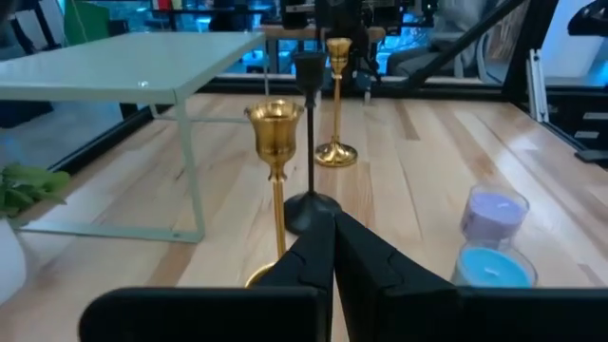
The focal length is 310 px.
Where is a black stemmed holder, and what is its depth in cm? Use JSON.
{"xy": [309, 203], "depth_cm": 33.7}
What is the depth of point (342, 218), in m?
0.099
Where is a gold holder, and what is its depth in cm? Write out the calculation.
Location: (336, 155)
Opposite edges: (336, 38), (336, 166)
Apparent size = 166 - 38 = 128 px
Physical size ~ 17.7 cm
Depth = focal length * physical size / apparent size = 310 * 17.7 / 128 = 42.9 cm
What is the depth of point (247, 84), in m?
0.750
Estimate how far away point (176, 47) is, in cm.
41.4
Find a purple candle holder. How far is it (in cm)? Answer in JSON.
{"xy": [497, 208], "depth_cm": 29.7}
